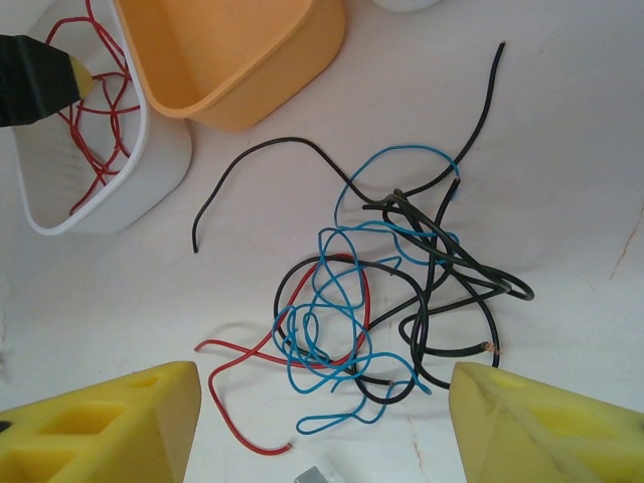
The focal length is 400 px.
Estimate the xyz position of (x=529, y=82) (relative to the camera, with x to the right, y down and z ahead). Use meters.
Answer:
(0.127, -0.096, 0.237)

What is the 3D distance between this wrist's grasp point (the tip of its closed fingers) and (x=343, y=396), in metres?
0.179

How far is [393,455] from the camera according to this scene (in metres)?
0.239

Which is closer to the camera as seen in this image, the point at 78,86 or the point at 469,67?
the point at 469,67

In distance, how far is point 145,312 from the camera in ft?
1.161

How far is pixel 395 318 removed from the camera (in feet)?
0.826

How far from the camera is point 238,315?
30.7 centimetres

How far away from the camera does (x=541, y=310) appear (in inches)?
8.51

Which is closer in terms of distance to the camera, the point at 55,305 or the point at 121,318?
the point at 121,318

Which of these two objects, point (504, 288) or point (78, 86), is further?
point (78, 86)

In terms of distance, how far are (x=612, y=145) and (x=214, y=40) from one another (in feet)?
1.065

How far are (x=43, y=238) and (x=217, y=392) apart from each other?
300 millimetres

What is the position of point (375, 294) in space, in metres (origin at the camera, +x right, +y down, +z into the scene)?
(0.037, 0.035, 0.260)

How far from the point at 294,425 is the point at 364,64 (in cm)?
26.3

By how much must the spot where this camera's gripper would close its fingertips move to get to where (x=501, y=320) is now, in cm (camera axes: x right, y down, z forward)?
(10.2, 1.1, 13.0)

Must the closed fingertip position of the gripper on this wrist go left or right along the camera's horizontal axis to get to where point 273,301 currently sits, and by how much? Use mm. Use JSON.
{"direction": "left", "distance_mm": 36}

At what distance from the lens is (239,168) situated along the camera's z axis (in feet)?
1.082

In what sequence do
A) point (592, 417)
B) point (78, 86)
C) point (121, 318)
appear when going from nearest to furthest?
point (592, 417) → point (78, 86) → point (121, 318)

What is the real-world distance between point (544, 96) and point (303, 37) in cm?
15.4

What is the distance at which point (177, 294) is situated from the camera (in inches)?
13.37

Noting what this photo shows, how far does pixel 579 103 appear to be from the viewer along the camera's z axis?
22.3cm

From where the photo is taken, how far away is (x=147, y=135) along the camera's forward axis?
29.6cm

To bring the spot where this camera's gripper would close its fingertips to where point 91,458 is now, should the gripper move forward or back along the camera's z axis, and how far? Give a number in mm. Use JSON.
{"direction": "back", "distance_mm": 38}

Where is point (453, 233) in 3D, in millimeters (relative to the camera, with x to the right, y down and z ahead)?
(82, -5, 244)

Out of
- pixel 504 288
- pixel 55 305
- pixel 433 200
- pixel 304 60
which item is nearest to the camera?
pixel 504 288

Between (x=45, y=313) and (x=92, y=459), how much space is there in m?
0.454

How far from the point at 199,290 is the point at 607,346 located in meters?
0.279
